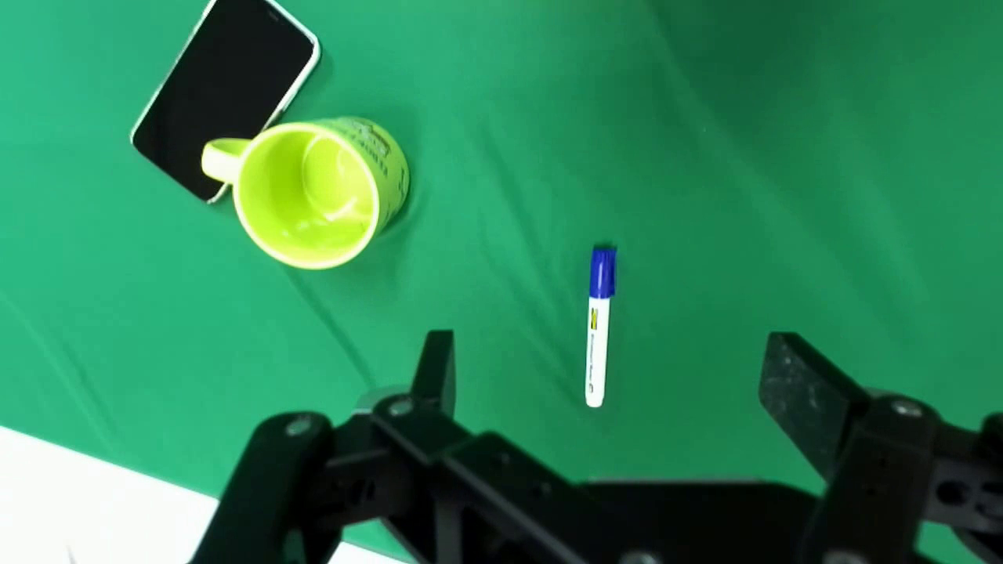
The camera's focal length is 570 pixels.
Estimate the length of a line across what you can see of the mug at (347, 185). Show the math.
Physical size ≈ 11.3 cm
Edge pixels: (236, 213), (407, 170)
Size in pixels = √((407 − 236)² + (213 − 170)²) = 176 px
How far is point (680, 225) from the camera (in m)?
0.43
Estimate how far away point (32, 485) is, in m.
0.54
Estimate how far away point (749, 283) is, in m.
0.44
